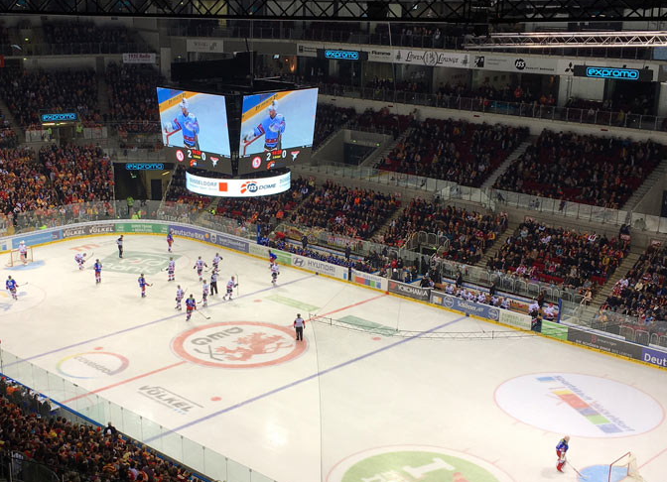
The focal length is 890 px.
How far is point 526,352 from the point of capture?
2971 cm

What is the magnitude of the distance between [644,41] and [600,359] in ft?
38.8

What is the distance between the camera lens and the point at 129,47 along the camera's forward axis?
54.7m

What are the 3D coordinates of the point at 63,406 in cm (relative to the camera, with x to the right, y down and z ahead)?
(-697, 425, 2238)

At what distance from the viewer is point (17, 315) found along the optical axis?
1279 inches

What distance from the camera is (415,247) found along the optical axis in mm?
38414

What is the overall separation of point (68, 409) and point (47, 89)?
34690 mm

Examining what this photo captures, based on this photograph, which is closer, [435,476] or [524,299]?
[435,476]

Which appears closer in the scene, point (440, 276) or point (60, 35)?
point (440, 276)

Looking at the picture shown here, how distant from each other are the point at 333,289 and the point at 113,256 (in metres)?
11.3

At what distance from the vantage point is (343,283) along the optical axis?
3819 centimetres

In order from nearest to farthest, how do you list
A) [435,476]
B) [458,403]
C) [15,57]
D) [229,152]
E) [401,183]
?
[435,476]
[458,403]
[229,152]
[401,183]
[15,57]

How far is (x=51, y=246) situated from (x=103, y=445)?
87.8ft

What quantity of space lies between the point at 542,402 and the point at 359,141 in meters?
25.6

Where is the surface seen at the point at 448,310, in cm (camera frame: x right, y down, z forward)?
(441, 271, 3449)

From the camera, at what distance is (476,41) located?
130 feet

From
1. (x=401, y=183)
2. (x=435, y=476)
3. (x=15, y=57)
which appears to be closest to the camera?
(x=435, y=476)

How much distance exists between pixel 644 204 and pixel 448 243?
26.0 feet

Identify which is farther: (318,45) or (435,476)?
(318,45)

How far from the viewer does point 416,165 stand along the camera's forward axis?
44.1m

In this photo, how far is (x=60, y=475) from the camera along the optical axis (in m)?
13.7

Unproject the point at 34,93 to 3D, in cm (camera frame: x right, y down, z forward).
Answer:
(-1757, -864, 5229)

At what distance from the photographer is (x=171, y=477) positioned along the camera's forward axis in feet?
56.6
